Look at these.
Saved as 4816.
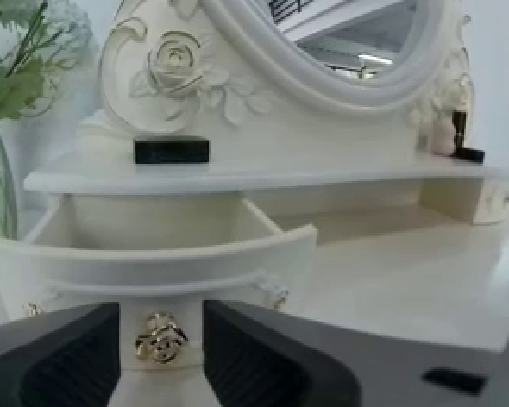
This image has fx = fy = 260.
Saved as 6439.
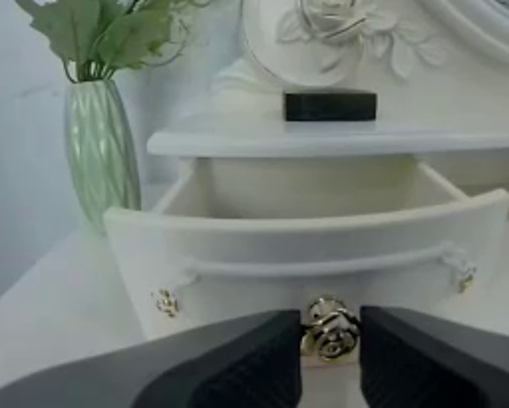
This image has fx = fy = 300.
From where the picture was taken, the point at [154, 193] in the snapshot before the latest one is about sixteen centimetres away.
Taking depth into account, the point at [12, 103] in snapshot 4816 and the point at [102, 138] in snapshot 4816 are eleven centimetres apart.
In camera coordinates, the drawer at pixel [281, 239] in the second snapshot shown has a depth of eleven centimetres.
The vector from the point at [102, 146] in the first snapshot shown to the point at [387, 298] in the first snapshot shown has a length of thirty-one centimetres.
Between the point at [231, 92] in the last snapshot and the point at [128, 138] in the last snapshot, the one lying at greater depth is the point at [231, 92] in the last snapshot.
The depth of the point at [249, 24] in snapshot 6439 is twenty-four centimetres.
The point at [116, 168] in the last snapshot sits twenty-three centimetres from the camera.
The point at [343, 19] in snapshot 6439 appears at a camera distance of twenty-one centimetres.
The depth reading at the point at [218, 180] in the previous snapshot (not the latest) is eighteen centimetres.
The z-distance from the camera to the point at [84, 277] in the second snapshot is twenty-one centimetres.
